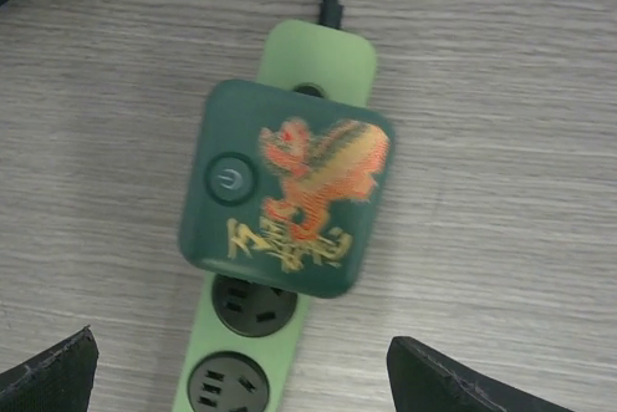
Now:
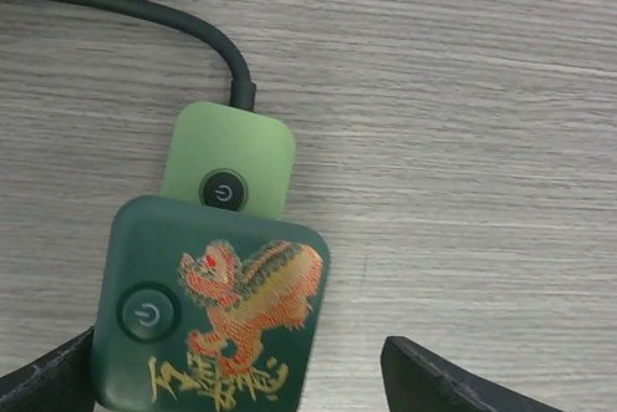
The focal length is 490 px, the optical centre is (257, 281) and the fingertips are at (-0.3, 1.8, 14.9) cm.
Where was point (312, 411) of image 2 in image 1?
[379, 328]
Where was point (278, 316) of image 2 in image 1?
[345, 188]
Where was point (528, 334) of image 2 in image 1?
[613, 270]
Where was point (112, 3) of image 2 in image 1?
out of view
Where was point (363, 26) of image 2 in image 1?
out of view
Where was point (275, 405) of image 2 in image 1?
[337, 272]
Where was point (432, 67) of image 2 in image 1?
out of view
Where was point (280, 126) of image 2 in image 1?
[363, 42]
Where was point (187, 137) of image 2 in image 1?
[276, 50]
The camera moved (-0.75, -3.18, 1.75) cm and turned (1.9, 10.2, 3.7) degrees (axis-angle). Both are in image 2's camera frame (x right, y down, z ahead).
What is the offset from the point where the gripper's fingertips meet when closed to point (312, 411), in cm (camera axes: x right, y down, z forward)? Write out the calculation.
Match in image 1: (379, 328)
Lens distortion: small
Without the rotation = (379, 328) rotated by (-1.9, -10.2, -3.7) degrees = (293, 338)
Shift in y = 338 − 411 = -73 px
Pixels from centre = 338 − 281 = 57 px
Depth = (focal length × move down − pixels from centre × move ahead) ÷ shift = (490 × (-3.18) − 57 × 1.75) ÷ (-73) = (-1558.2 − 99.75) ÷ (-73) = -1657.95 ÷ (-73) = 22.7 cm
Right of the camera = (x − centre x) × depth ÷ focal length = (312 − 257) × 22.7 ÷ 490 = 2.5 cm
Down from the camera = (y − centre y) × depth ÷ focal length = (411 − 281) × 22.7 ÷ 490 = 6.0 cm
Offset = (right, down, depth) − fingertips = (2.5, 6.0, 22.7) − (-0.3, 1.8, 14.9) = (2.8, 4.2, 7.8) cm
Is that point where the fingertips would close? no
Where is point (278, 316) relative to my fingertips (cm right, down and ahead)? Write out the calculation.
Match in image 1: (345, 188)
Lens distortion: small
Without the rotation = (345, 188) rotated by (-1.9, -10.2, -3.7) degrees = (251, 203)
Shift in y = 203 − 316 = -113 px
Pixels from centre = 203 − 281 = -78 px
Depth = (focal length × move down − pixels from centre × move ahead) ÷ shift = (490 × (-3.18) − (-78) × 1.75) ÷ (-113) = (-1558.2 − (-136.5)) ÷ (-113) = -1421.7 ÷ (-113) = 12.6 cm
Right of the camera = (x − centre x) × depth ÷ focal length = (278 − 257) × 12.6 ÷ 490 = 0.5 cm
Down from the camera = (y − centre y) × depth ÷ focal length = (316 − 281) × 12.6 ÷ 490 = 0.9 cm
Offset = (right, down, depth) − fingertips = (0.5, 0.9, 12.6) − (-0.3, 1.8, 14.9) = (0.8, -0.9, -2.3) cm
Is that point where the fingertips would close? no
